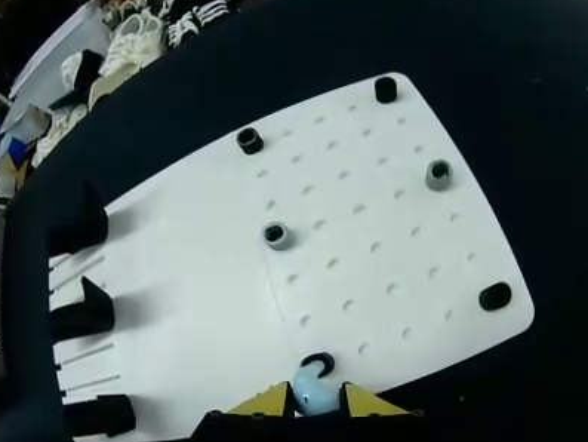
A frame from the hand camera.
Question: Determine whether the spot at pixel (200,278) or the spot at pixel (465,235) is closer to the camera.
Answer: The spot at pixel (465,235) is nearer the lens.

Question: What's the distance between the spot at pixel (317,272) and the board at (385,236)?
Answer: Best guess: 3.5 centimeters.

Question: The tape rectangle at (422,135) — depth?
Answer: No tape rectangle in view, so I can't say.

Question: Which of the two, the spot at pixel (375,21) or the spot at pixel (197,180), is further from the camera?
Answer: The spot at pixel (375,21) sits farther back.

